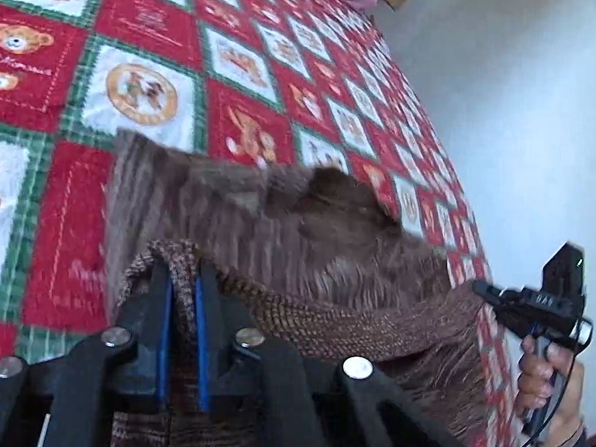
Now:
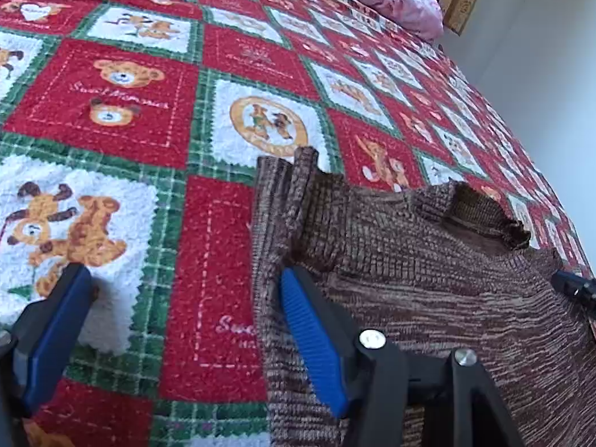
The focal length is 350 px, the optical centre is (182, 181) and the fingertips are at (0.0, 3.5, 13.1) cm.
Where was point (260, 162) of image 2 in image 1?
[119, 134]
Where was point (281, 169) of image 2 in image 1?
[137, 142]
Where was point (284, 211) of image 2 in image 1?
[129, 179]
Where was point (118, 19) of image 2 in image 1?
out of view
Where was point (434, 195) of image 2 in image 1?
[292, 176]
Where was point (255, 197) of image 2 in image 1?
[112, 162]
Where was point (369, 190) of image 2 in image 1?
[228, 163]
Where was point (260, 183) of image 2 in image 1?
[118, 152]
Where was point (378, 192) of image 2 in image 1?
[236, 166]
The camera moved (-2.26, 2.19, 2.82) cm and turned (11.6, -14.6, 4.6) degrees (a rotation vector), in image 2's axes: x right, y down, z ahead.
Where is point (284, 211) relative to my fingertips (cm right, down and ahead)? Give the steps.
In image 1: (129, 179)
Lens distortion: small
With the camera's turn undone = (129, 179) rotated by (-11.6, 14.6, -4.6) degrees = (222, 252)
Shift in x = 222 - 284 = -62 px
Pixels from centre = 222 - 182 = 40 px
Depth = (focal length × move right - pixels from centre × move ahead) / shift = (350 × (-2.26) - 40 × 2.82) / (-62) = (-791 - 112.8) / (-62) = -903.8 / (-62) = 14.6 cm
Right of the camera ≈ 4.4 cm
Down from the camera ≈ 1.3 cm
Offset = (right, down, depth) - fingertips = (4.4, 1.3, 14.6) - (0.0, 3.5, 13.1) = (4.4, -2.2, 1.5) cm
Is that point where the fingertips would close? no
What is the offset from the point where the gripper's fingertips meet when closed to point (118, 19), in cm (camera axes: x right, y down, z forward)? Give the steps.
In image 1: out of view, so can't triangulate
Depth ≈ 25.6 cm
Right of the camera ≈ -5.2 cm
Down from the camera ≈ -13.0 cm
Offset = (right, down, depth) - fingertips = (-5.2, -13.0, 25.6) - (0.0, 3.5, 13.1) = (-5.2, -16.5, 12.5) cm
Is that point where the fingertips would close? no
